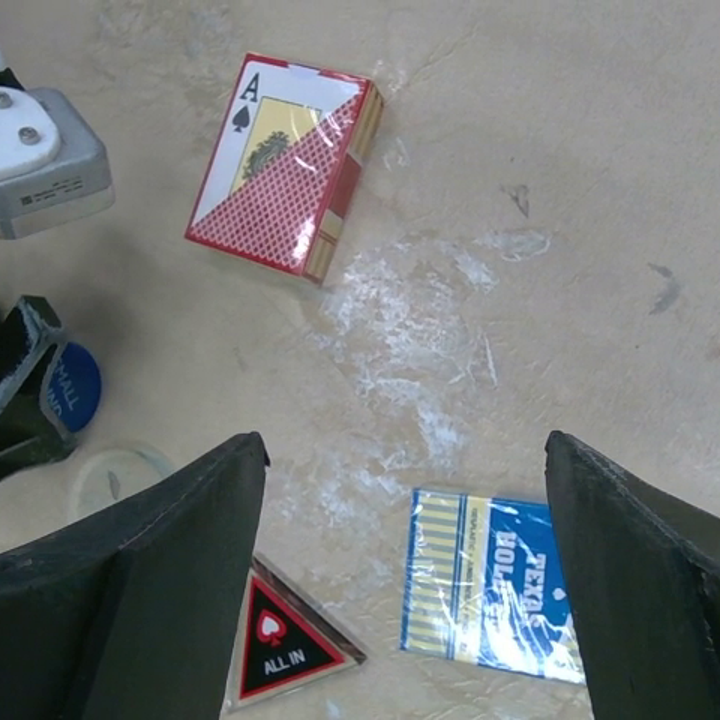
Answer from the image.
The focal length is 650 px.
sideways move needed to align with the triangular marker at column 290, row 645?
A: right by 5.0 centimeters
B: left by 5.0 centimeters
B
How far to go forward till I'm level with the triangular marker at column 290, row 645?
A: 2.6 centimeters
B: 1.5 centimeters
A
